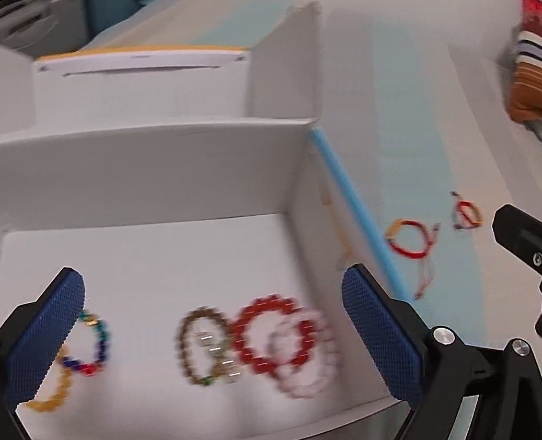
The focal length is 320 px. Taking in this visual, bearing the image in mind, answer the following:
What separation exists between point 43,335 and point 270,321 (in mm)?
223

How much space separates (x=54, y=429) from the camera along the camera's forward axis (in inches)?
6.84

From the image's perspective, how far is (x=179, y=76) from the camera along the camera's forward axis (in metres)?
0.43

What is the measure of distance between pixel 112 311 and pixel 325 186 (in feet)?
0.71

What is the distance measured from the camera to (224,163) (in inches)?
11.26

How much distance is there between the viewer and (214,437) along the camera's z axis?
206 millimetres

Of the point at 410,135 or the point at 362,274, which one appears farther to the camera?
the point at 410,135

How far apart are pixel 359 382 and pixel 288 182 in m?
0.20

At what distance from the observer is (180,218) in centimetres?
32.5

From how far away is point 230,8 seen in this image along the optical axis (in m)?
0.83

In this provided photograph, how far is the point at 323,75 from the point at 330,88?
6.1cm

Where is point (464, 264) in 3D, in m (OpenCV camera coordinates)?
(0.251, 0.063, 0.357)

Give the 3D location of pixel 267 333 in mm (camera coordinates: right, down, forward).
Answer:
(0, 99, 269)

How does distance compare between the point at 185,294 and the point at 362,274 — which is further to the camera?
the point at 185,294

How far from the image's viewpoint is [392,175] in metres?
0.45

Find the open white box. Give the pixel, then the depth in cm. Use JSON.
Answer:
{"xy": [131, 181], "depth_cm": 27.0}

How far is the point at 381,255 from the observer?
0.661 feet

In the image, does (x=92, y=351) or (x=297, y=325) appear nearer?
(x=92, y=351)
